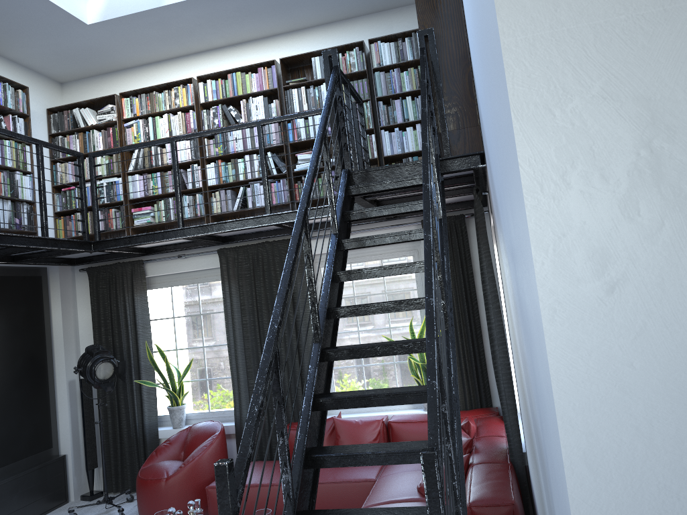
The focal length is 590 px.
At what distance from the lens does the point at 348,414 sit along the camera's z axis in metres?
5.83

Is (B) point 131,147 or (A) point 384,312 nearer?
(A) point 384,312

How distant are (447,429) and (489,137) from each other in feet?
3.75

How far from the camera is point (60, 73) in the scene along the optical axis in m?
6.51

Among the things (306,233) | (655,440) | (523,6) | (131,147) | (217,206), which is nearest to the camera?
(655,440)

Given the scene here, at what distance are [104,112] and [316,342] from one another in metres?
4.78

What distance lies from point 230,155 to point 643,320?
531 cm

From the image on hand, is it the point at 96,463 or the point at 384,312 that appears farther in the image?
the point at 96,463

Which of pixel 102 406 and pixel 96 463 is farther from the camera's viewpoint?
pixel 96 463

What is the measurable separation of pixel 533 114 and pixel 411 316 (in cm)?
488

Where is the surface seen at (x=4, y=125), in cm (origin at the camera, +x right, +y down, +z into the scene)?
(-316, -101, 553)

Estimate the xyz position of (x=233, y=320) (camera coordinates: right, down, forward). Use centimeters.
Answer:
(-110, 87, 595)

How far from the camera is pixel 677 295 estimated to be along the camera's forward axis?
3.19ft

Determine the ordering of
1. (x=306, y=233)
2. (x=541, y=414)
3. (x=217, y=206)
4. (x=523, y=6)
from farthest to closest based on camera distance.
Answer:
1. (x=217, y=206)
2. (x=306, y=233)
3. (x=541, y=414)
4. (x=523, y=6)

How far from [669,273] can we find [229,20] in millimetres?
5493

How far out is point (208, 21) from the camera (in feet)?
18.8

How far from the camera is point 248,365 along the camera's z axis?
19.3 ft

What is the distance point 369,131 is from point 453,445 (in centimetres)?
399

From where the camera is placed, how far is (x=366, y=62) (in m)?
5.66

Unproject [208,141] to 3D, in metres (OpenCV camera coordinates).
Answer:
(-1.36, -0.94, 6.02)

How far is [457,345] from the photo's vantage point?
546cm

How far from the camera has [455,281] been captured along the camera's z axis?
5.46m

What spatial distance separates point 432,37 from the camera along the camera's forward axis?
12.1ft
